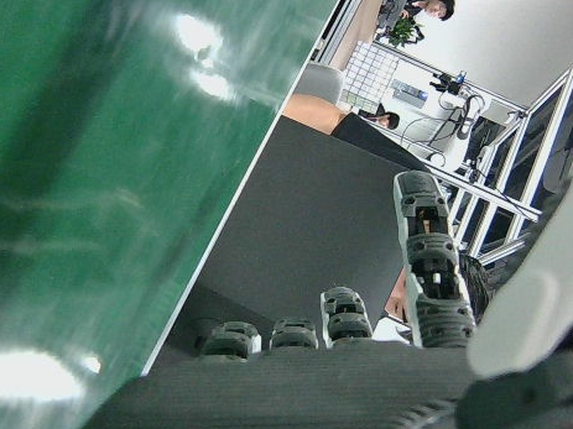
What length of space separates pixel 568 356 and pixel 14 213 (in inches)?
3.63

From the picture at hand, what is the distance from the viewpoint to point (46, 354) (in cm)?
15.0

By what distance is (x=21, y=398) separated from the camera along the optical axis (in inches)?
5.83

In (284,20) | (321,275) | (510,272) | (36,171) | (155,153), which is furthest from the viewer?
(321,275)

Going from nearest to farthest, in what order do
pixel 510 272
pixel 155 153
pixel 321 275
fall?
1. pixel 510 272
2. pixel 155 153
3. pixel 321 275

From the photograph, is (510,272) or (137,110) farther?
(137,110)

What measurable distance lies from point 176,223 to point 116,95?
0.323 feet

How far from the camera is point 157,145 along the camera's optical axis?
15.8cm

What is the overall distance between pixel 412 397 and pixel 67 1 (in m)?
0.081

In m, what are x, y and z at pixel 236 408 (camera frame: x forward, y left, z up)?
(0.085, 0.007, -0.029)

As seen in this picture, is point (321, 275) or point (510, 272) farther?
point (321, 275)

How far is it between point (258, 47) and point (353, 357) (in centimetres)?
14.3

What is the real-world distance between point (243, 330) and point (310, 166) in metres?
0.454

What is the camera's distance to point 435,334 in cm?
17.0

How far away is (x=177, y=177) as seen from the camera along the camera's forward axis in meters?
0.190

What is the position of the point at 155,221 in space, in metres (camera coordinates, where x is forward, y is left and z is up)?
(0.188, 0.042, -0.002)

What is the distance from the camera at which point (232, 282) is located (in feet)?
2.079

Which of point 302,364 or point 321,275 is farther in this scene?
point 321,275

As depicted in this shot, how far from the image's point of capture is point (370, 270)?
0.600 m

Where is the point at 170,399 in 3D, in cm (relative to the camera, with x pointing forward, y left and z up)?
(8.9, 1.8, -2.8)

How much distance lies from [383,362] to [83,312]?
0.098 metres

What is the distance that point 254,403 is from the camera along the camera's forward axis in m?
0.086

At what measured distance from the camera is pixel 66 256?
0.135 metres
